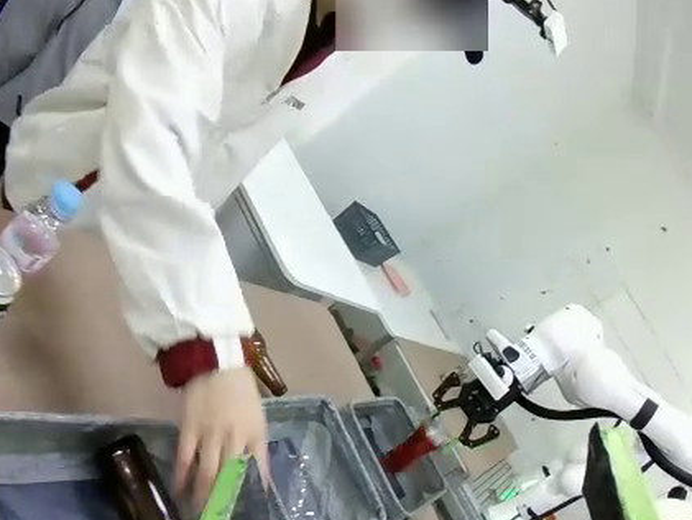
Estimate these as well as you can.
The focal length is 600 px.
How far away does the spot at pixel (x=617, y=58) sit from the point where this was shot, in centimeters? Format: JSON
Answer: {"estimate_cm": 293.9}
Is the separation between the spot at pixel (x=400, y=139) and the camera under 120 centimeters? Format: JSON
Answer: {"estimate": false}
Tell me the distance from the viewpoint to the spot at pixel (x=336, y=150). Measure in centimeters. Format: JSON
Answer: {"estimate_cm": 269.2}
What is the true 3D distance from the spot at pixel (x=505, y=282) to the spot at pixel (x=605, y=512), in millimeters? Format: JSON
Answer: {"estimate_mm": 3730}
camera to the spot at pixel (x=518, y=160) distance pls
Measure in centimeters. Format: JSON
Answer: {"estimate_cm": 353.8}
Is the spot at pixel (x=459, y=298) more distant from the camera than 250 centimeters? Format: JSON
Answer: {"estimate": true}
